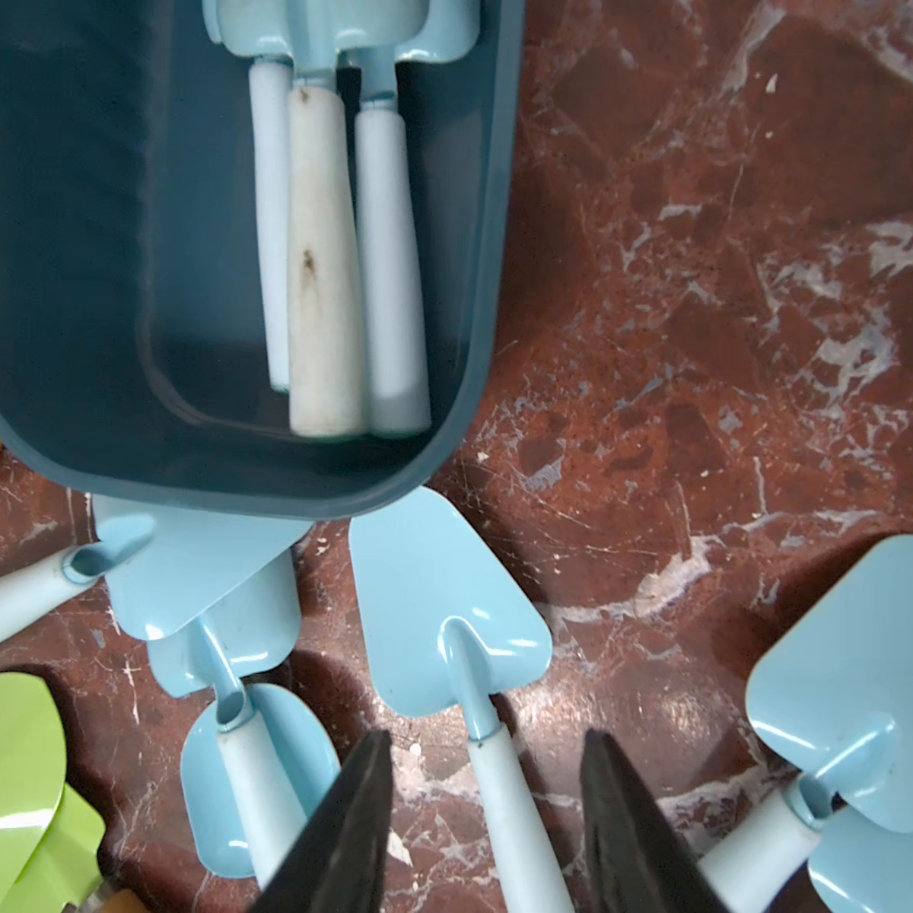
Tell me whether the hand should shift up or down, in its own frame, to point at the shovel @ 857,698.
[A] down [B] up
A
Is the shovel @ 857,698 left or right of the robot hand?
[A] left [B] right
B
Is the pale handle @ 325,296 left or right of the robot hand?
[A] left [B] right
A
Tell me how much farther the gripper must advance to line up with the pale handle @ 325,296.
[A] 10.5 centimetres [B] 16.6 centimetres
A
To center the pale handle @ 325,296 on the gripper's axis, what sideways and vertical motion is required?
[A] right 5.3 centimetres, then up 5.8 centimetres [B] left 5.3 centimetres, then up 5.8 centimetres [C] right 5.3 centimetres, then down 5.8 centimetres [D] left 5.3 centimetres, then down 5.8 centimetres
B
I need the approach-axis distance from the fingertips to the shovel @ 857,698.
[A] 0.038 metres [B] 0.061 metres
B
